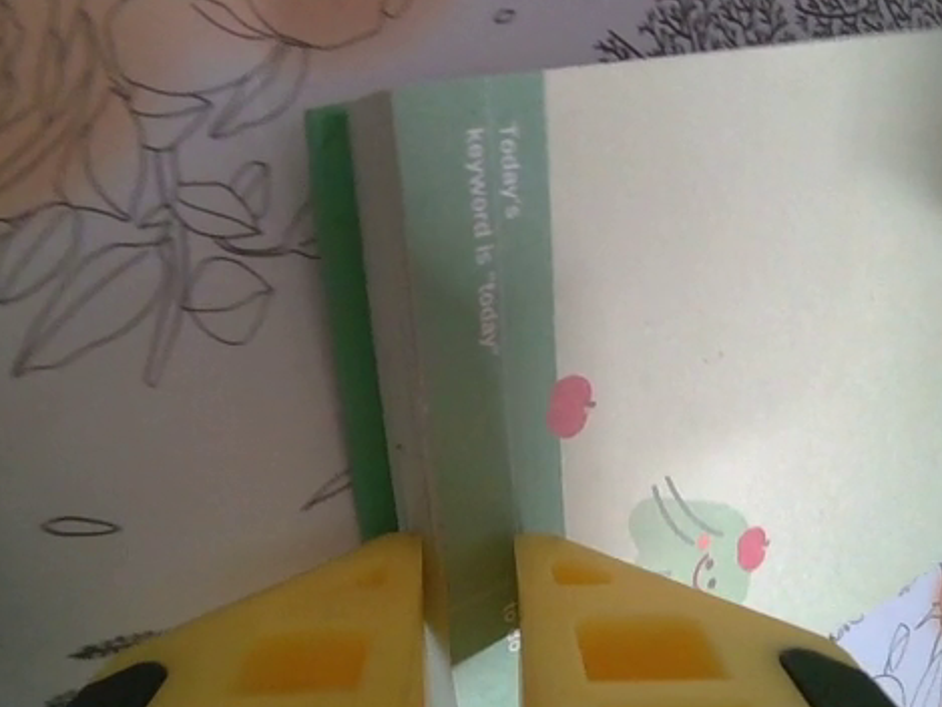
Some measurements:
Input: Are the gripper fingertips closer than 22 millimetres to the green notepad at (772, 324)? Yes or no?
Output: No.
